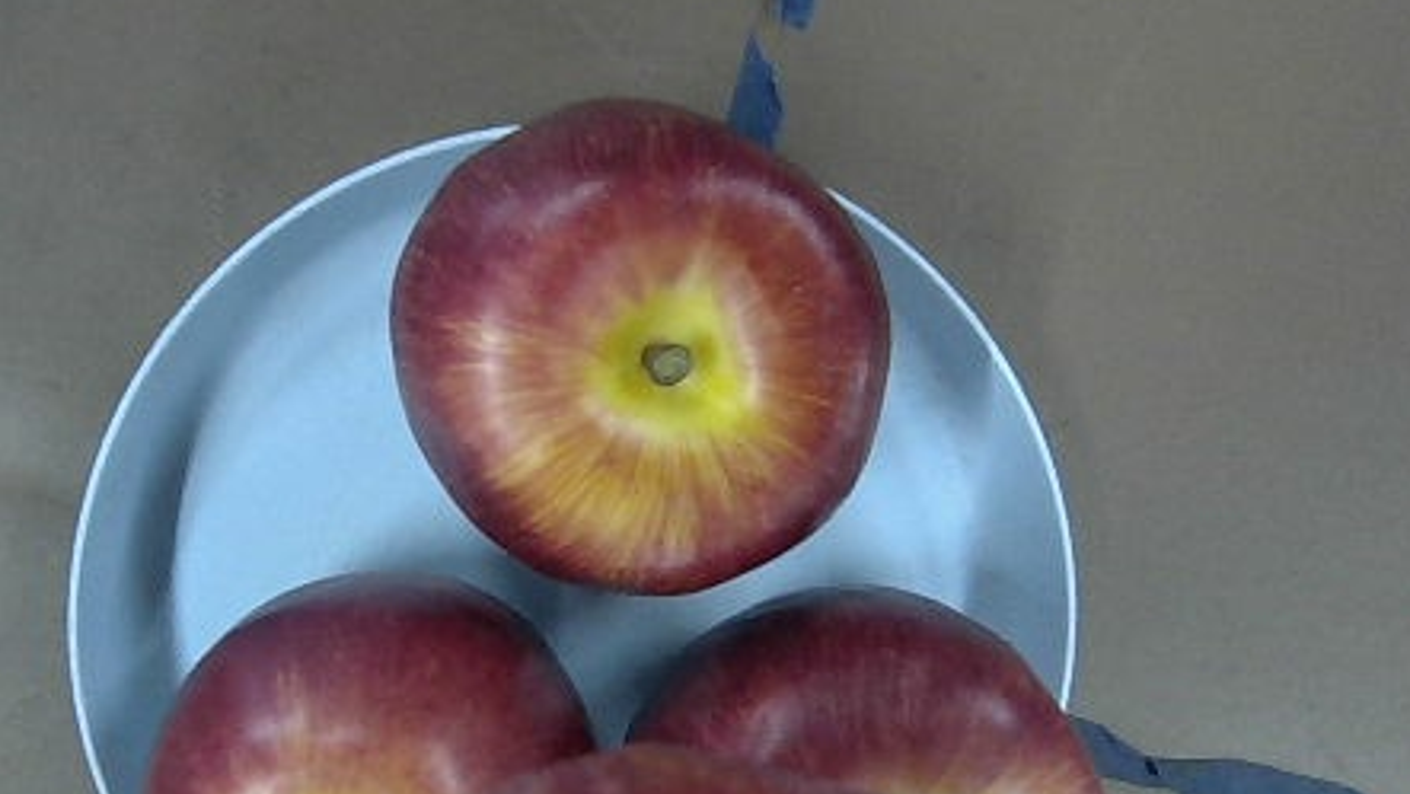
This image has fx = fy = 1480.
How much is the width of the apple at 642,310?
7.2 centimeters
